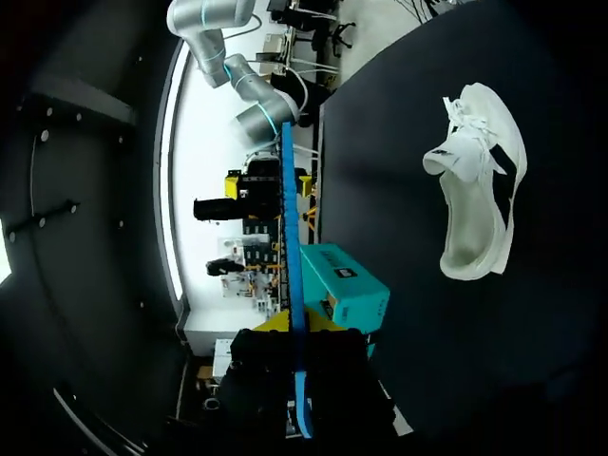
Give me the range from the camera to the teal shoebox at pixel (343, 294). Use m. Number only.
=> 0.445
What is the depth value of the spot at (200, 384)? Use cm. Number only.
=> 223.6
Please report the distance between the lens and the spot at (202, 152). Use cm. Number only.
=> 272.0
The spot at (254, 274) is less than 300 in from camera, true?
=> Yes.
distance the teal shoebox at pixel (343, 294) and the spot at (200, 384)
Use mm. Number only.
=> 3377
